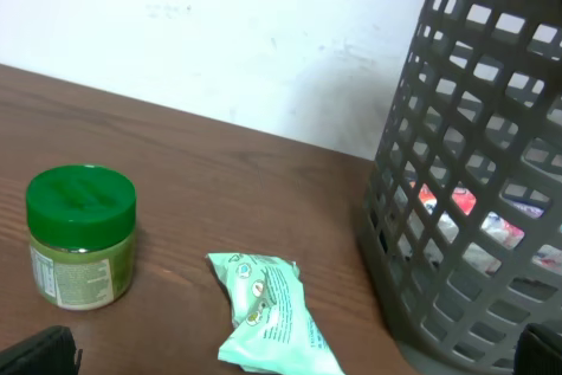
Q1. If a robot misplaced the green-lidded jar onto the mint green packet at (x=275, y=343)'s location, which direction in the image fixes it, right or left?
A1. left

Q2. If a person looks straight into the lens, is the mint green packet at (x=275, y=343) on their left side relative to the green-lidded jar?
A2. yes

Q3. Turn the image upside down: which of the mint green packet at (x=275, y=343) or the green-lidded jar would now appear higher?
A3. the mint green packet

